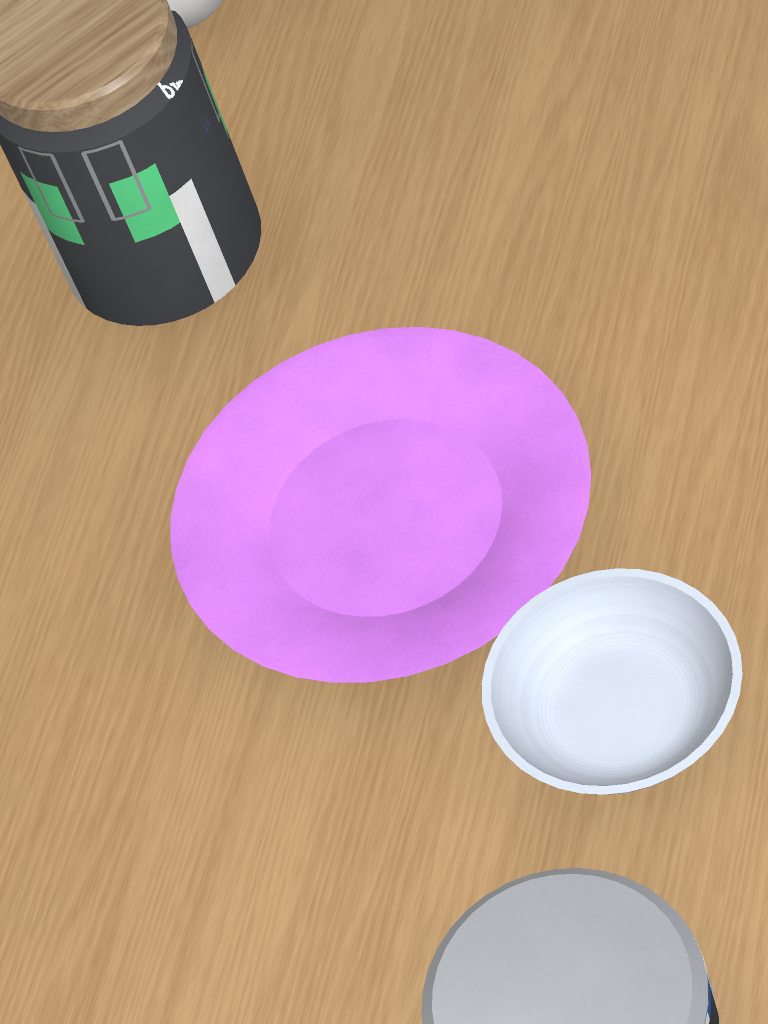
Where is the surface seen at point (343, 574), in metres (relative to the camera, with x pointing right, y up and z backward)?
(-0.014, -0.021, -0.972)

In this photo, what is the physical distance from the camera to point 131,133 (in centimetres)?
97.4

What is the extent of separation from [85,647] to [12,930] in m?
0.108

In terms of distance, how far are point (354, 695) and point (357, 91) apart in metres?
0.274

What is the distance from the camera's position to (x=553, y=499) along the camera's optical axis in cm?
96.0

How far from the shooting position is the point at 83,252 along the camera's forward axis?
1.023 meters

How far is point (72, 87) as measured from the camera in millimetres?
964

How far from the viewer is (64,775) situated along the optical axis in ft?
3.133

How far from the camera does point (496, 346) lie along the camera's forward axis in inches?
39.34

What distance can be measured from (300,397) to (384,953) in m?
0.217

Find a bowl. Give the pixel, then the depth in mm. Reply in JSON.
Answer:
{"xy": [611, 681], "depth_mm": 924}

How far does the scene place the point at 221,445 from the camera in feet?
3.290

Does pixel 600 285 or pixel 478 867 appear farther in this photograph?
pixel 600 285

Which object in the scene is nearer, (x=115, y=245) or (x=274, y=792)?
(x=274, y=792)

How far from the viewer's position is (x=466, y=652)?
930 mm

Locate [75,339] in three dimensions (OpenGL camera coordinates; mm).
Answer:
(-115, 64, -1064)

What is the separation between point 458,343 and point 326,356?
0.048 m

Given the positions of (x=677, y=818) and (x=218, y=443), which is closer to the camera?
(x=677, y=818)
